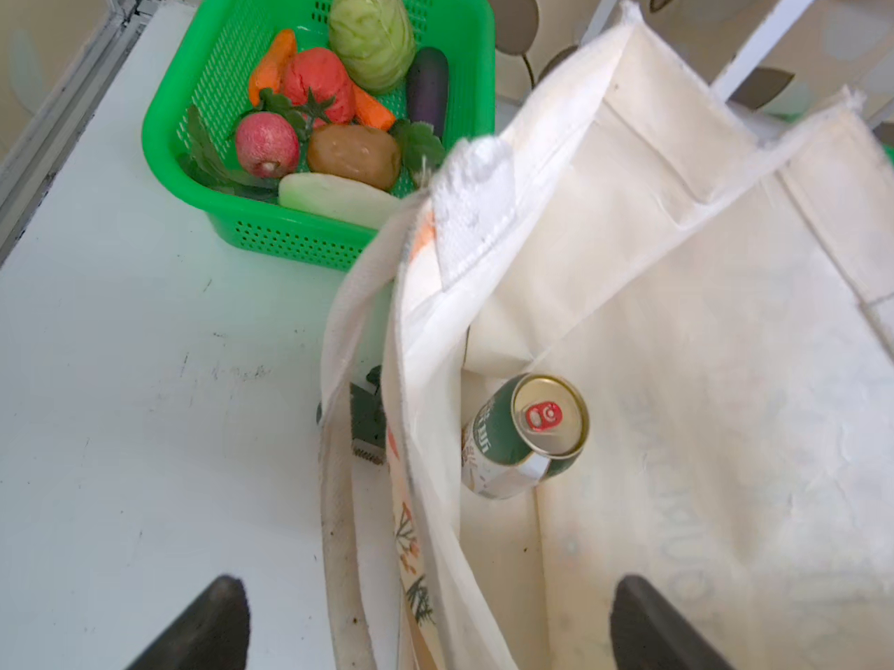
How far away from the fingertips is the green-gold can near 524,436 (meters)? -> Around 0.202 m to the green-gold can near 524,436.
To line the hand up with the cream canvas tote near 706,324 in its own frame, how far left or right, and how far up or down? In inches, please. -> The gripper should go 6.0 in right and 0.8 in down.
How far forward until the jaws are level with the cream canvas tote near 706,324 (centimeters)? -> About 17.0 cm.
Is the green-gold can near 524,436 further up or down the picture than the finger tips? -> The green-gold can near 524,436 is further up in the picture.
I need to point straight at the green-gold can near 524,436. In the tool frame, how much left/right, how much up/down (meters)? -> To center the green-gold can near 524,436 on the tool axis, the gripper moves 0.059 m right and 0.092 m down.
